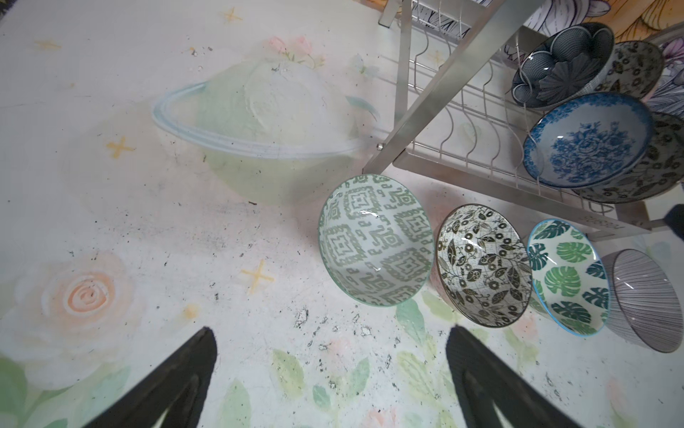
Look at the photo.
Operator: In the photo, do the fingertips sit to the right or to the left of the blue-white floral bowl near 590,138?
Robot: left
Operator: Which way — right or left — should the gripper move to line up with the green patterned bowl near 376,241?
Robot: right
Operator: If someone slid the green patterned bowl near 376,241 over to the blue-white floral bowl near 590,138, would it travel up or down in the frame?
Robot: up
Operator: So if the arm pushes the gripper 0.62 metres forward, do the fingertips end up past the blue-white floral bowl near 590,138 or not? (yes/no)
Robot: Yes.
